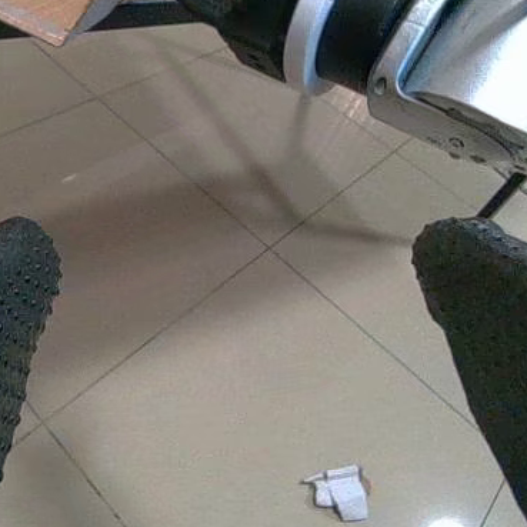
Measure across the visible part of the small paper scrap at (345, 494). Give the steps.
Actual span ≈ 7.5 cm
Edge pixels: (314, 501), (366, 491)
Span in the image = sqrt((366 - 314)^2 + (501 - 491)^2) = 53 px
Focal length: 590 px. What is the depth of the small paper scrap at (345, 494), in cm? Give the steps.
Distance from the camera = focal length * actual span / span in the image = 590 * 7.5 / 53 = 83.5 cm
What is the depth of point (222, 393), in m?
0.86
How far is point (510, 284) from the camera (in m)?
0.08
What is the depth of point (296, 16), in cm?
21.4
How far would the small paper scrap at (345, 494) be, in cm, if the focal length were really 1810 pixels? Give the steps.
Distance from the camera = focal length * actual span / span in the image = 1810 * 7.5 / 53 = 256.1 cm
